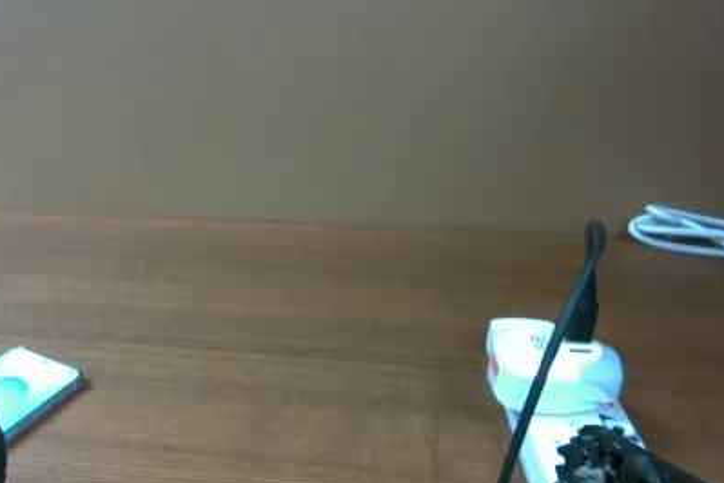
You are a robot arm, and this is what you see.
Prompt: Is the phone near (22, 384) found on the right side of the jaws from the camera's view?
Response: no

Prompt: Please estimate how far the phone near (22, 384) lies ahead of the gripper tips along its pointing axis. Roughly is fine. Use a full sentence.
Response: Looking down the gripper's axis, the fingertips are behind the phone near (22, 384) by 23 cm.

